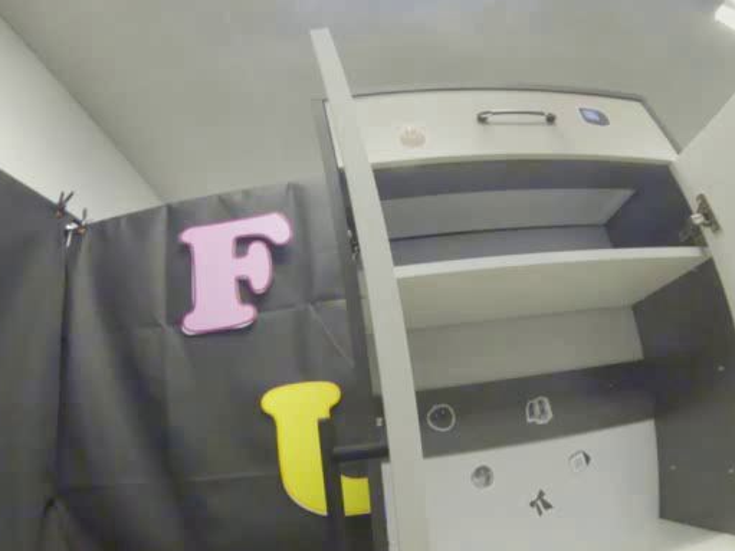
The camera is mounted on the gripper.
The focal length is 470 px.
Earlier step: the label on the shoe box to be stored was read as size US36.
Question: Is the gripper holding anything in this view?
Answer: Can't tell; no gripper fingers are visible

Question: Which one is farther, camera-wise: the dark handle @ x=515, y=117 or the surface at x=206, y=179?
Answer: In terms of distance to the camera, between the dark handle @ x=515, y=117 and the surface at x=206, y=179 the larger belongs to the surface at x=206, y=179.

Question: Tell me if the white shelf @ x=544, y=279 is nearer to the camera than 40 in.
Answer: Yes.

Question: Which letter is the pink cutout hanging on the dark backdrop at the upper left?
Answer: F

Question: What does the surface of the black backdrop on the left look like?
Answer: Creased, with fold lines

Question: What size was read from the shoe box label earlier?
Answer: US36

